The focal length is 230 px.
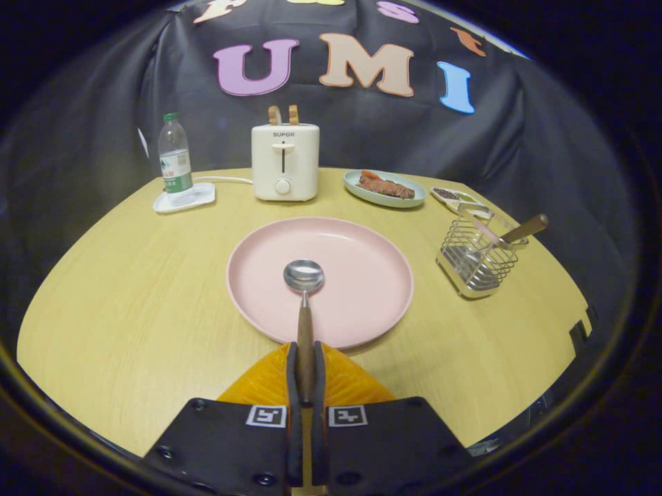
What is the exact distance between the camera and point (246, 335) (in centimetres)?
19.1

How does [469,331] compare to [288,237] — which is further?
[288,237]

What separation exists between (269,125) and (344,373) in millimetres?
445

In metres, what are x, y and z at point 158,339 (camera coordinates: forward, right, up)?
(0.161, -0.173, -0.106)

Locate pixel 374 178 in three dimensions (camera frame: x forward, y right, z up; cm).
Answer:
(55.2, 11.4, 20.7)

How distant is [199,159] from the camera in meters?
0.660

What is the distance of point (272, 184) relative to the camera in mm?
390

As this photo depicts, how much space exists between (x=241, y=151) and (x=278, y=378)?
0.800m

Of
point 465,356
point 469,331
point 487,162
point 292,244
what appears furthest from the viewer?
point 487,162

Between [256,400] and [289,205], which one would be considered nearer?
[256,400]

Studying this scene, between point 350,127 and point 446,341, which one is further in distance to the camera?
point 350,127

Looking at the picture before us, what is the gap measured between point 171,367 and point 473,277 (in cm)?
36.2

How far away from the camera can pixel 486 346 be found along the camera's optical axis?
19.4cm

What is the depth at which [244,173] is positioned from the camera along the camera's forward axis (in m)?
0.586

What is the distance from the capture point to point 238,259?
0.249 m

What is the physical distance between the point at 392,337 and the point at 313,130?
373mm

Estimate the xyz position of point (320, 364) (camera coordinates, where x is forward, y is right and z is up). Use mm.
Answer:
(107, -4, -72)

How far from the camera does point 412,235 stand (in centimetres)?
39.0

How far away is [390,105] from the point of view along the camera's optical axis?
63.7 cm

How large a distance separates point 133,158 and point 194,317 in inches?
30.50

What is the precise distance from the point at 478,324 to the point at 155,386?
36.2 centimetres

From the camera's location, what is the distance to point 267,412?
0.057 meters

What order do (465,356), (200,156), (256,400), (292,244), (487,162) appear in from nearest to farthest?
(256,400), (465,356), (292,244), (200,156), (487,162)
